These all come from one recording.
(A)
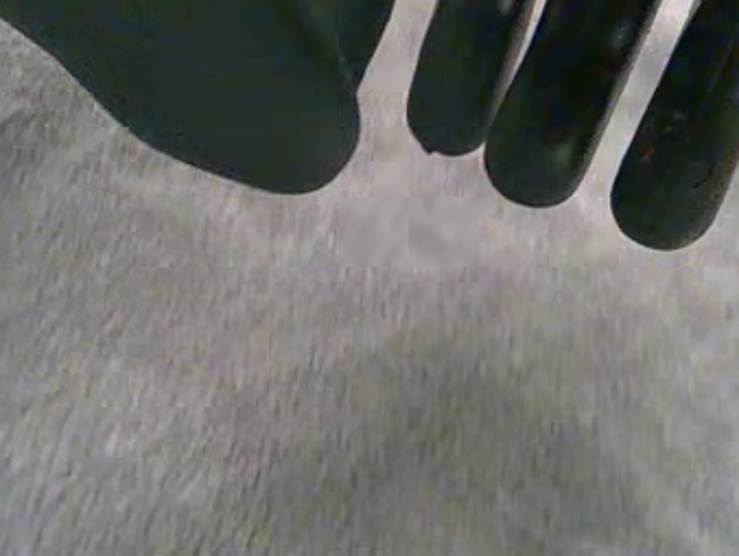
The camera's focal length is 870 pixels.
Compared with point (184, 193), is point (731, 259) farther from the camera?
yes

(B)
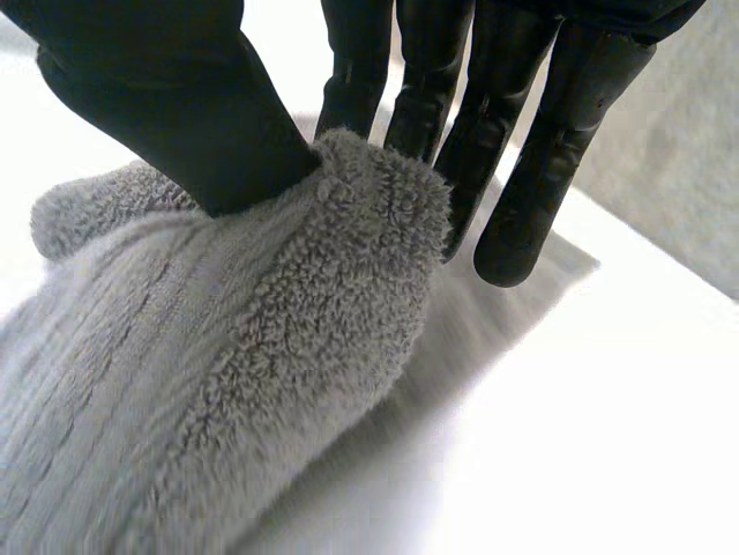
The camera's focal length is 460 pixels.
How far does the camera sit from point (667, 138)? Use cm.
58.0 centimeters

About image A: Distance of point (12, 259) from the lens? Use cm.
23.0 centimeters

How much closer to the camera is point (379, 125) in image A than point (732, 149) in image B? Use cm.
21.9 centimeters

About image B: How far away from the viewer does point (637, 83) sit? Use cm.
59.3 centimeters

